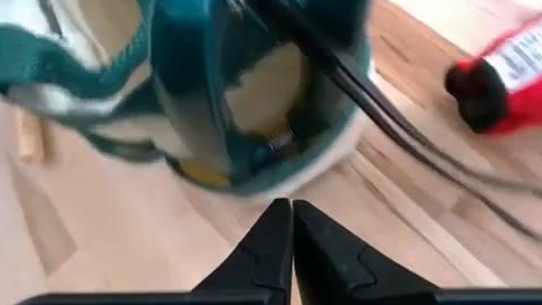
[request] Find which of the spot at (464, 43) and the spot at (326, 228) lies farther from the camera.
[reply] The spot at (464, 43)
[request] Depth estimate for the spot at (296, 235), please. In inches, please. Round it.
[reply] Approx. 3 in
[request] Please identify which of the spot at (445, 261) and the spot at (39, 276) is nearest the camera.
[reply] The spot at (445, 261)
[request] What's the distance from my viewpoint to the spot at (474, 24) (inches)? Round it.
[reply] Approx. 9 in
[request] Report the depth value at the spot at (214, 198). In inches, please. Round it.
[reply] Approx. 9 in
